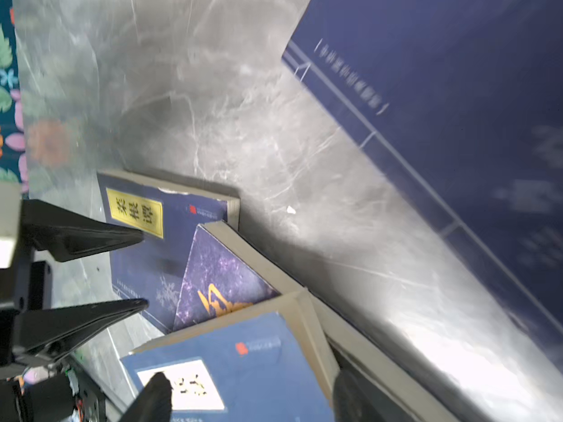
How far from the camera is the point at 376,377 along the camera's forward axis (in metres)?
0.14

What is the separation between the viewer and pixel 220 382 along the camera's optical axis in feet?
0.56

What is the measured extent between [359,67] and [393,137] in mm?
34

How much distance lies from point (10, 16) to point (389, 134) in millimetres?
860

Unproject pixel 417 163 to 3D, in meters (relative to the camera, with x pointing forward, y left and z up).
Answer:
(0.135, -0.056, 0.018)

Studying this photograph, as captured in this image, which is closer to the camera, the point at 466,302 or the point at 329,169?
the point at 466,302

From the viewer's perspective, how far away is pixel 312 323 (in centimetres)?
14.2

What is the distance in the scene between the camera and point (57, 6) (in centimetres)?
40.0

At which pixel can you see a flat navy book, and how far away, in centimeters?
[197, 233], 18.9 centimeters

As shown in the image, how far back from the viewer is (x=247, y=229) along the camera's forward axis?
0.21 metres

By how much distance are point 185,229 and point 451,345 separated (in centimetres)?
17.8

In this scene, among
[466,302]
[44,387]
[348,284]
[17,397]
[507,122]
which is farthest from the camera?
[44,387]

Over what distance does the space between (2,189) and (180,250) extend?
123 mm

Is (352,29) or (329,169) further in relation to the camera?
(329,169)

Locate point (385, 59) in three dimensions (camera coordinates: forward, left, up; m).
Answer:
(0.137, -0.043, 0.061)

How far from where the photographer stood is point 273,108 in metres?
0.19

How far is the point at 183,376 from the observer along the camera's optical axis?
0.628 feet

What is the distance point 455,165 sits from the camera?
126mm
